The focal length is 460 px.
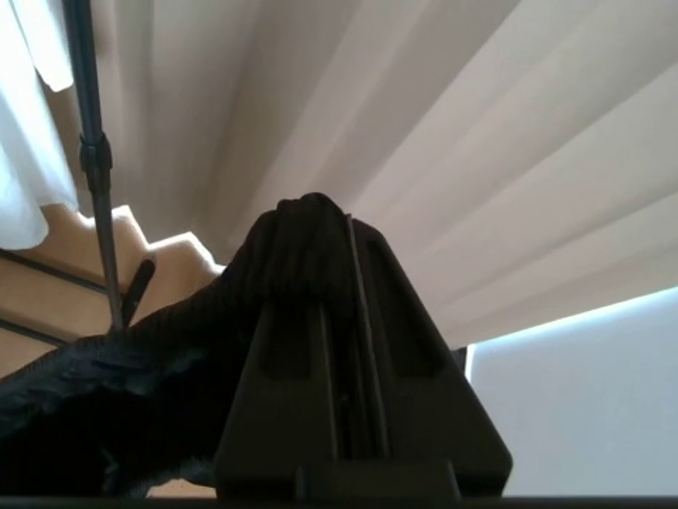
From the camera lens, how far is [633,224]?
2.541 ft

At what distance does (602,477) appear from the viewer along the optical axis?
945 mm

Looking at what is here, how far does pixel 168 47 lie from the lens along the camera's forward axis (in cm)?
61.6

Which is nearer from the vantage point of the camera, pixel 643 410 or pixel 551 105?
pixel 551 105

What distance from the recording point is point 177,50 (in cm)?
62.3

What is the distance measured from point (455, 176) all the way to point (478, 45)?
0.831ft

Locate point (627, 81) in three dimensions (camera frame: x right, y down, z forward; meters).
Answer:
(0.324, -0.195, 0.545)

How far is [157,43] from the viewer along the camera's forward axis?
60.9 cm

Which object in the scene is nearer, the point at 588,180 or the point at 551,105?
the point at 551,105

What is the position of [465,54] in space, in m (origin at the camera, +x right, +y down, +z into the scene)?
(0.149, -0.237, 0.559)

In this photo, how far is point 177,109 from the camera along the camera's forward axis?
0.74m

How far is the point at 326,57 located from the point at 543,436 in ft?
3.22

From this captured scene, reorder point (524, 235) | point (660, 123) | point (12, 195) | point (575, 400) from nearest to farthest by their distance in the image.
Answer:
1. point (660, 123)
2. point (12, 195)
3. point (524, 235)
4. point (575, 400)

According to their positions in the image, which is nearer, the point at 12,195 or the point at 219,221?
the point at 12,195

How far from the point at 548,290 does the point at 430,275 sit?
0.824 feet

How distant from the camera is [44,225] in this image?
2.713 ft

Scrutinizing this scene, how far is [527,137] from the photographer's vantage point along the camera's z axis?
0.66m

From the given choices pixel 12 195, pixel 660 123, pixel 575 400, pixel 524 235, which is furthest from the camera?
pixel 575 400

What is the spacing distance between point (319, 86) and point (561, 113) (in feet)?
1.05

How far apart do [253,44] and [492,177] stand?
414mm

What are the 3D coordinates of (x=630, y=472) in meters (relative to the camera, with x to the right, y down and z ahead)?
(0.540, 0.406, 0.897)

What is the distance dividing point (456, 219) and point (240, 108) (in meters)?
0.44

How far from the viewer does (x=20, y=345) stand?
1046 mm
